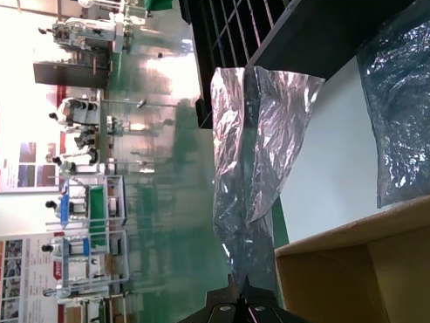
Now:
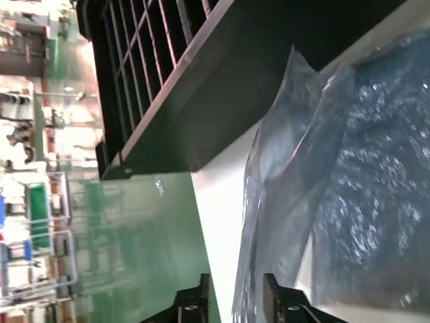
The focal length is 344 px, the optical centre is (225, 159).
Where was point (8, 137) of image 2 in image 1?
[76, 140]
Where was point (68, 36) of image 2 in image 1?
[131, 49]
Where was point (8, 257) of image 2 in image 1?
[69, 253]
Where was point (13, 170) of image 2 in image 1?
[76, 172]
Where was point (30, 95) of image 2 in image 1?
[98, 102]
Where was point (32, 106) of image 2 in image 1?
[99, 111]
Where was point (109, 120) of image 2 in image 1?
[206, 81]
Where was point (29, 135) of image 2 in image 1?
[94, 138]
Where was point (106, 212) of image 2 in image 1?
[159, 216]
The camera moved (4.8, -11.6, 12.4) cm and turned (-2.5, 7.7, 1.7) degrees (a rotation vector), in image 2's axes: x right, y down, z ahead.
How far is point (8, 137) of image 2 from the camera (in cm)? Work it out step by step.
Same point in image 1: (76, 140)
Lens distortion: small
Corrected for the turn = (76, 140) rotated by (2.5, -7.7, -1.7) degrees = (16, 128)
Shift in y = 128 − 137 = -9 px, too small to triangulate
Depth by eye ≈ 421.6 cm
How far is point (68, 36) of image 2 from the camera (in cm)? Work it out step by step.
Same point in image 1: (131, 49)
Lens distortion: small
Corrected for the turn = (131, 49) rotated by (2.5, -7.7, -1.7) degrees = (73, 30)
Shift in y = 30 − 36 = -6 px, too small to triangulate
Depth by eye ≈ 512.5 cm
